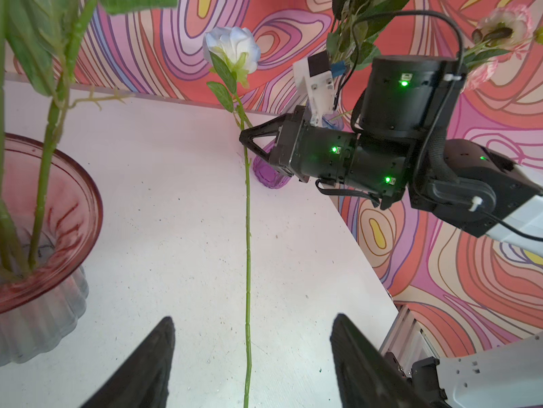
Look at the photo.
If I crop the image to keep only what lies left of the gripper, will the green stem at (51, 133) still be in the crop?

yes

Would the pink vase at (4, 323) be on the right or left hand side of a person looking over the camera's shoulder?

left

